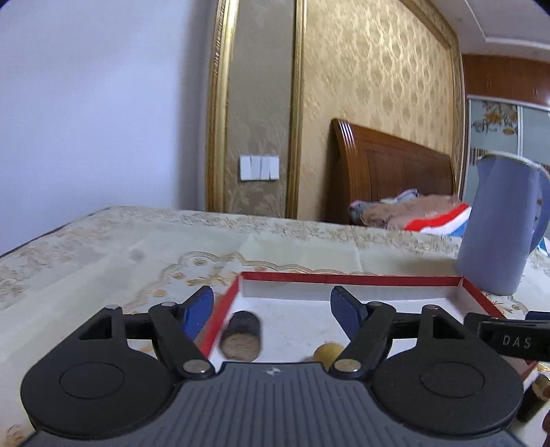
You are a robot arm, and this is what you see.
Input: Report the depth difference of the point at [59, 174] with respect to the point at [257, 244].
Output: 13.8 cm
Input: how far away is the point at [70, 254] from the camera in this shot
Output: 36.3 cm
Input: Find the distance between the point at [300, 229] and the camera.
Output: 56.6 cm
Input: What is the depth value of the point at [377, 91]?
Output: 132.9 cm
Input: Straight-line distance, the point at [257, 244] to the point at [70, 254]?
Output: 36.1 cm
